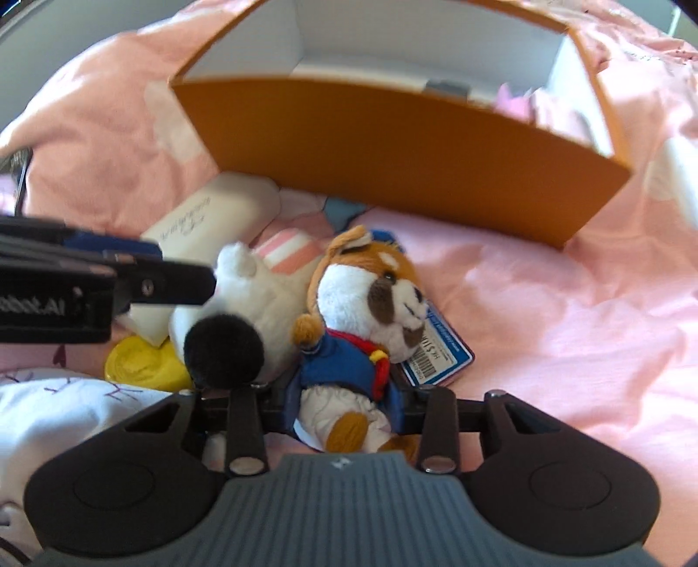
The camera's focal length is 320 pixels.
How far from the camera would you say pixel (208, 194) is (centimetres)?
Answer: approx. 23.6 cm
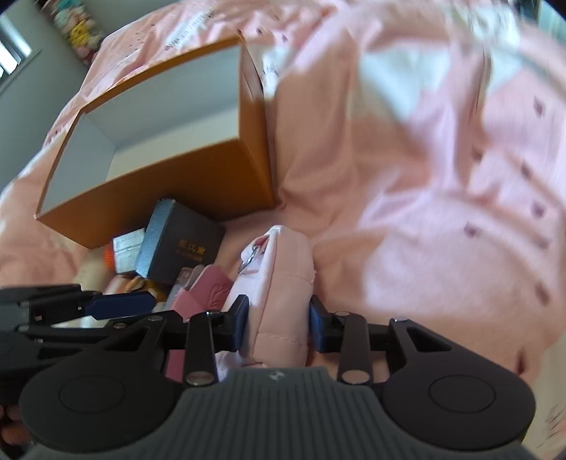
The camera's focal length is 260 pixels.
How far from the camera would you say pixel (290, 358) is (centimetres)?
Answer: approx. 10.5 cm
